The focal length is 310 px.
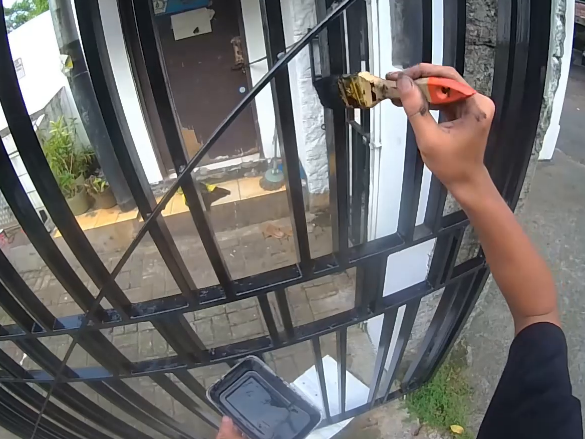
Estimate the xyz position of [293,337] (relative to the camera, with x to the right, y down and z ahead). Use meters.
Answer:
(-0.001, 0.256, 0.633)

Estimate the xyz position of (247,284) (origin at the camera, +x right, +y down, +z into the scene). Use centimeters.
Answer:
(-7.9, 11.2, 52.3)

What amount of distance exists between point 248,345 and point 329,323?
0.639 feet

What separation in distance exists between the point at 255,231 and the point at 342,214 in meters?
2.259

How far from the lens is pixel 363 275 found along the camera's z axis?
0.618 m

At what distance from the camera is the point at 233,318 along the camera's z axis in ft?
6.286

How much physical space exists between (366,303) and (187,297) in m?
0.377

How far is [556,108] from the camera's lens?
9.411 ft

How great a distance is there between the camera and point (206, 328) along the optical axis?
6.199 feet

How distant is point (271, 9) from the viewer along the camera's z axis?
1816 mm

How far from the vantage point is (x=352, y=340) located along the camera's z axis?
1.709 metres

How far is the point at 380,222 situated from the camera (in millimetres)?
1226

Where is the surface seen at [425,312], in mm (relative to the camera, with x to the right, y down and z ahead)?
(502, 360, 1060)

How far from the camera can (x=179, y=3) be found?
1.912 m

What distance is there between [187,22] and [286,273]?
2.450 metres

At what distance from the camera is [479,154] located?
0.222 meters
